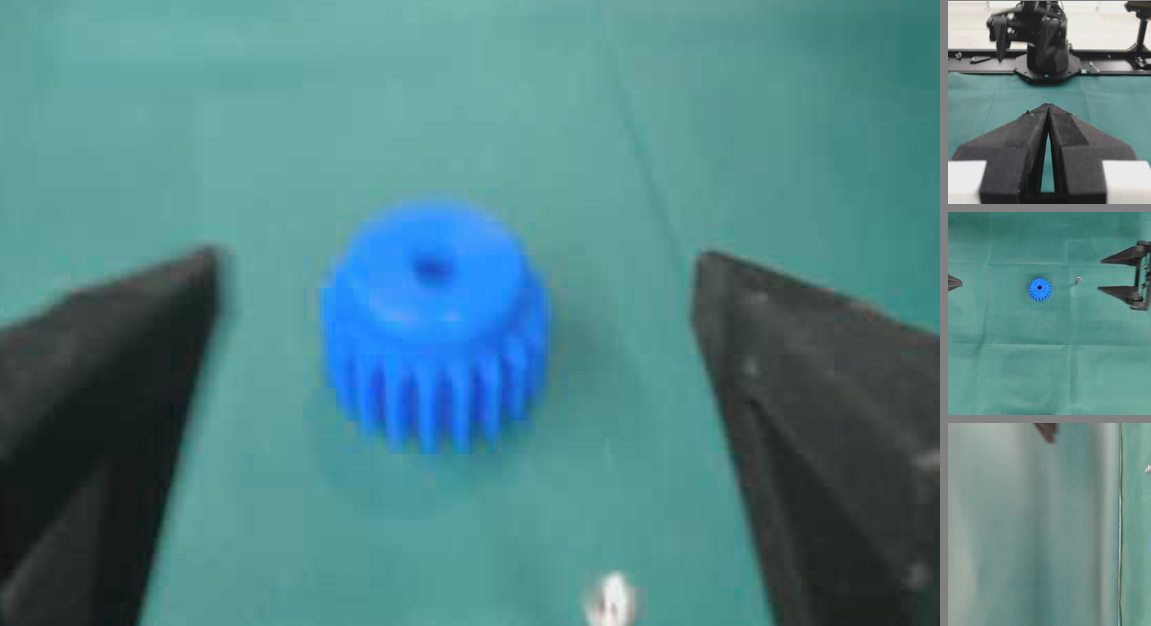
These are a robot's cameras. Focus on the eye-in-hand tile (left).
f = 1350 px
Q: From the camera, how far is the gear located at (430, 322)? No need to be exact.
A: approximately 36 cm
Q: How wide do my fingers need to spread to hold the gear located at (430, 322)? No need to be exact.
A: approximately 6 cm
